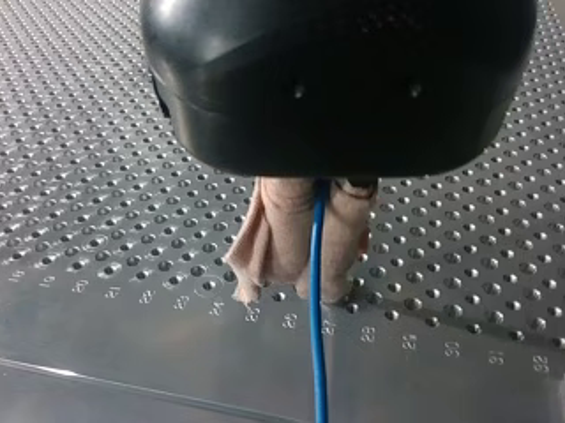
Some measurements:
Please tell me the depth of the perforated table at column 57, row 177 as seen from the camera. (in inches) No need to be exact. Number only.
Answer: 15
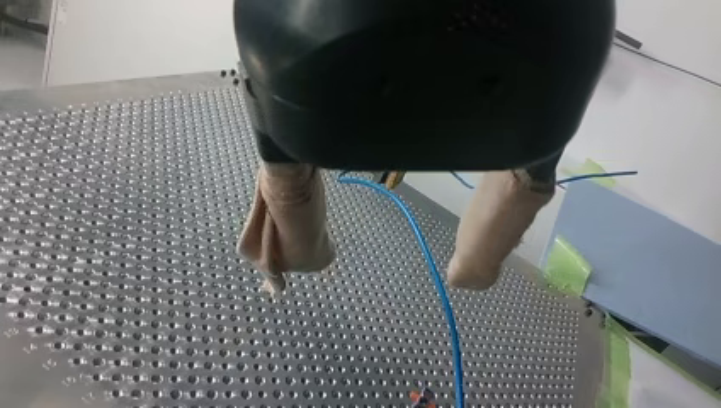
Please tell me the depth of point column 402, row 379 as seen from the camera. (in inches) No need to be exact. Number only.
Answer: 21
